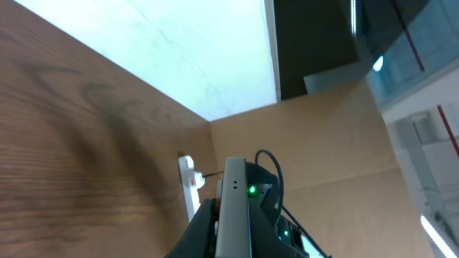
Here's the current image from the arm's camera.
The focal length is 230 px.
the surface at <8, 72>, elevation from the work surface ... 0 millimeters
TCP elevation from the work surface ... 288 millimeters
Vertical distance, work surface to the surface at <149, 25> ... 134 millimeters
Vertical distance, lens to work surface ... 314 millimeters
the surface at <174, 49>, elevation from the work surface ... 140 millimeters
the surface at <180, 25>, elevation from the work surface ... 185 millimeters
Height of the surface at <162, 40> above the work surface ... 132 millimeters
